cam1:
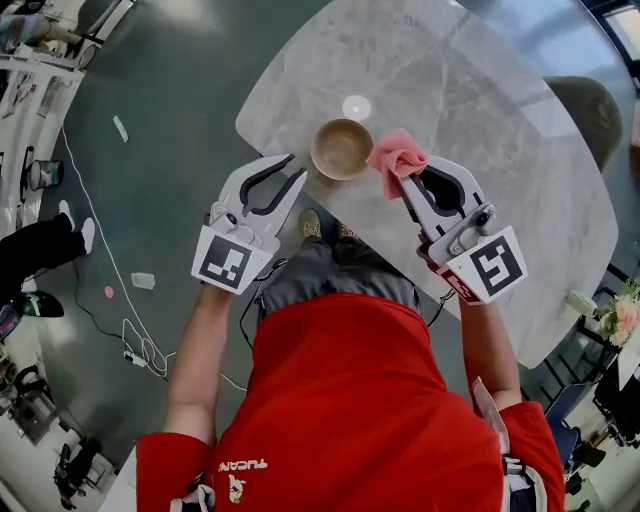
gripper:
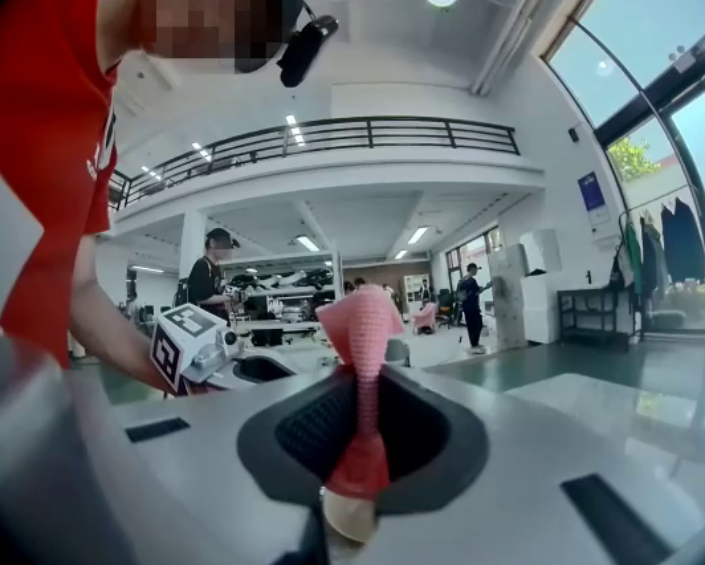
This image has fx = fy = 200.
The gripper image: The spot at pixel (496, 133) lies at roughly 2.49 meters from the camera.
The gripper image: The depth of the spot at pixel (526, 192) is 2.55 meters.
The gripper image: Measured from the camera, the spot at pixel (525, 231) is 2.81 meters away.
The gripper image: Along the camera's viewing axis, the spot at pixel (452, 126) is 2.55 meters out.
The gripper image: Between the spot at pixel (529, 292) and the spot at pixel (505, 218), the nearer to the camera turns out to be the spot at pixel (529, 292).
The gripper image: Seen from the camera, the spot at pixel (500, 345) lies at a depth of 3.31 meters.
